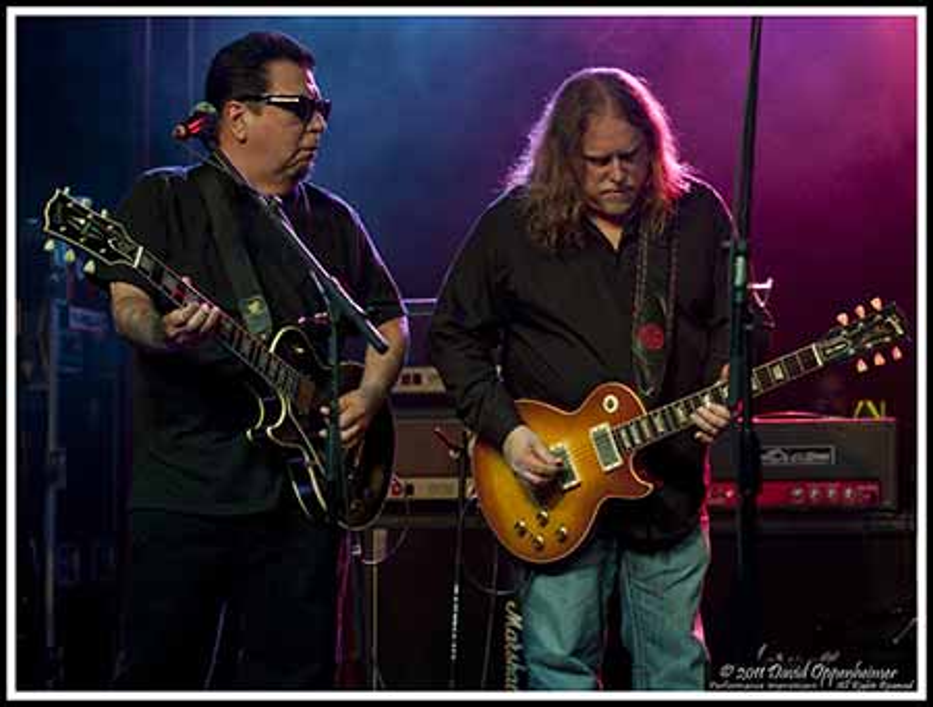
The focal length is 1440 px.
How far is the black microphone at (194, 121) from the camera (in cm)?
327.6
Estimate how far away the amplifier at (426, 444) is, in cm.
489.8
